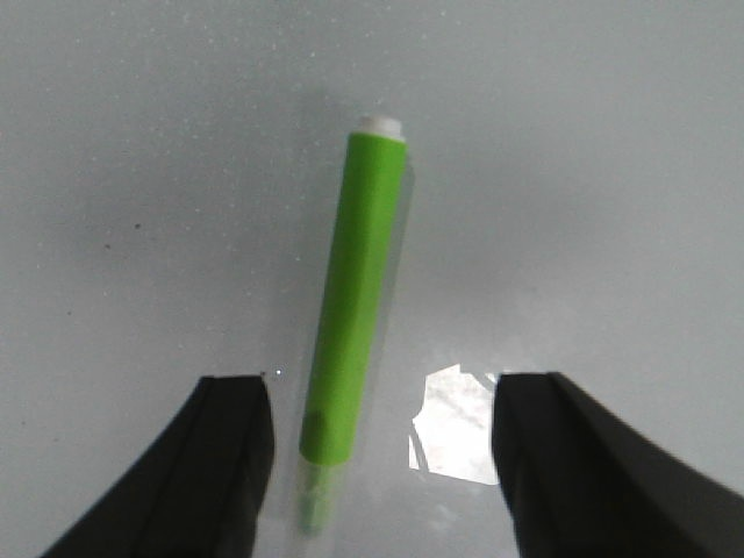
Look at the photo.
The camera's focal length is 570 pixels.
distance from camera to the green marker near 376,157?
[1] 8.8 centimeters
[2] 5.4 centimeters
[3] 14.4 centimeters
[3] 14.4 centimeters
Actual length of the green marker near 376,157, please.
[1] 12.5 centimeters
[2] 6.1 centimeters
[1] 12.5 centimeters
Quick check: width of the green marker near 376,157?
1.6 centimeters.
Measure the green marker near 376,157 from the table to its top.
1.9 centimeters.
